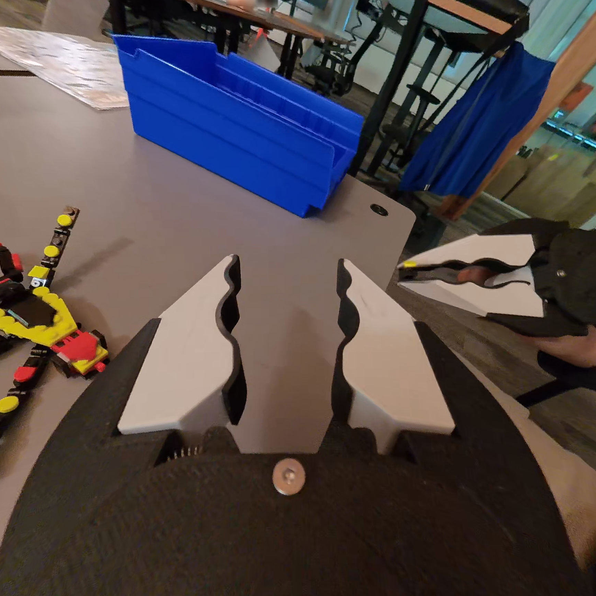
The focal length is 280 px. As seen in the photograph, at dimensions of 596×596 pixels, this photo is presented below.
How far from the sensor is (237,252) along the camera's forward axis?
0.288 metres

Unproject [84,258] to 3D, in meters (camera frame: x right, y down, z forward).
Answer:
(-0.175, -0.033, 0.222)

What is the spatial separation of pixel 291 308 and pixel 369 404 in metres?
0.198

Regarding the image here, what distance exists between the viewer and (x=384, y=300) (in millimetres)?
102

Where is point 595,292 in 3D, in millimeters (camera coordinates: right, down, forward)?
(217, -4, 207)

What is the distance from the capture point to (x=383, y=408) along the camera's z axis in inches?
2.64

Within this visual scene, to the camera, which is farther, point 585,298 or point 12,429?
point 585,298

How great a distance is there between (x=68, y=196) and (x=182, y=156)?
0.162 metres

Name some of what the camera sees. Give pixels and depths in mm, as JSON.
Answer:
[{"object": "grey table", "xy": [142, 185], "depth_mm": 305}, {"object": "blue plastic bin", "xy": [235, 121], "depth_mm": 312}, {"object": "printed sheet", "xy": [52, 60], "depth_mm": 429}]

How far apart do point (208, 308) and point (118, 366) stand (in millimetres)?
32

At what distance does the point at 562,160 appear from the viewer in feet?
10.499

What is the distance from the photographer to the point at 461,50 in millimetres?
1891

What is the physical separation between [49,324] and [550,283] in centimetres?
33.8

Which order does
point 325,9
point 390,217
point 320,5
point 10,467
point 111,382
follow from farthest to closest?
point 325,9, point 320,5, point 390,217, point 10,467, point 111,382

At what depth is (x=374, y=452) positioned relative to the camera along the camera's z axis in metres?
0.059

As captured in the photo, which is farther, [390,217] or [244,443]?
[390,217]

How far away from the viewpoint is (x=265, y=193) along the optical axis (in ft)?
1.209

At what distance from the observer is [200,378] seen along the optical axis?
0.073 m
